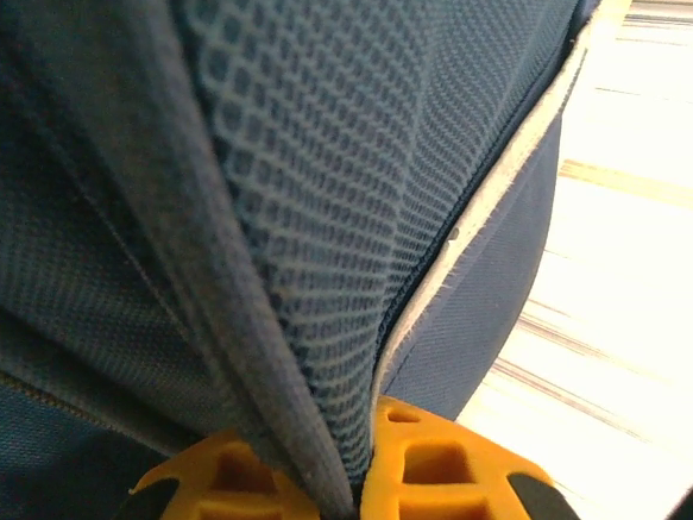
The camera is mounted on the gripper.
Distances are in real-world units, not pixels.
Question: So how far is pixel (345, 395) from pixel (651, 75)?
Answer: 749 millimeters

Question: So how far is pixel (628, 219) from pixel (688, 29)?
Answer: 262 millimeters

Question: So how far is pixel (565, 181) from pixel (559, 327)?
Answer: 206 millimeters

Question: How far into the scene is pixel (565, 181), counting from the camera?
Answer: 662 millimeters

Question: Pixel (345, 395) is how far from the camera?
Answer: 59 millimeters

Question: please estimate depth for pixel (497, 403)
Answer: 673 millimeters

